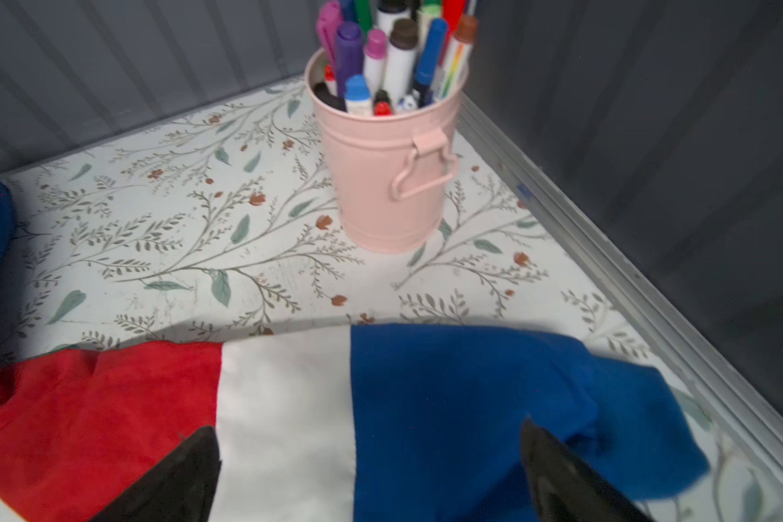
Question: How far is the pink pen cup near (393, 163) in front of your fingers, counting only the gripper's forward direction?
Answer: 0.13 metres.

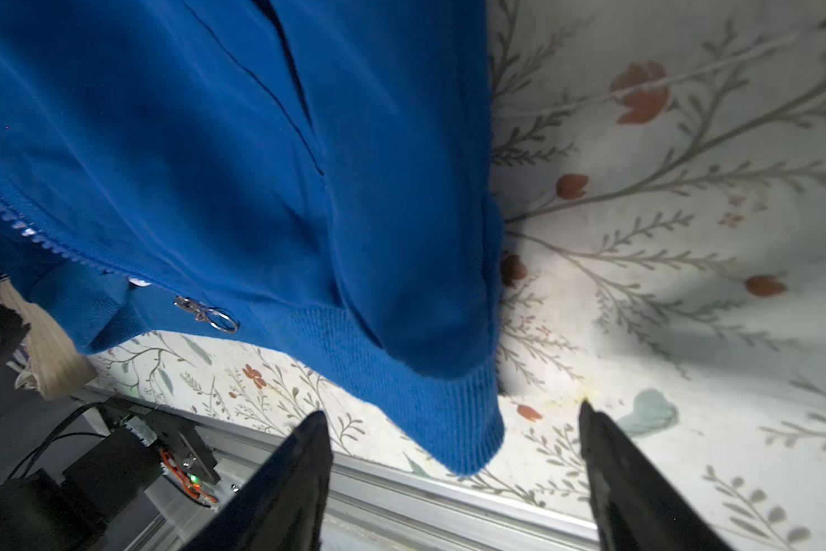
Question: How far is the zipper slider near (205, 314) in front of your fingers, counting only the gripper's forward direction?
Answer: 0.09 metres.

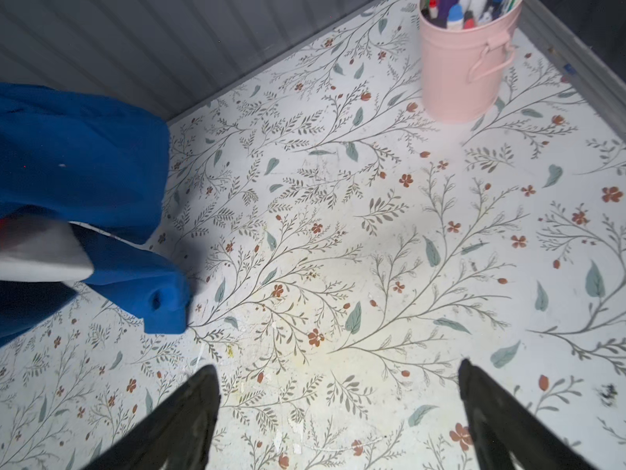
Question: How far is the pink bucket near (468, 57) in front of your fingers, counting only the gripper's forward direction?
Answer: 0.24 metres.

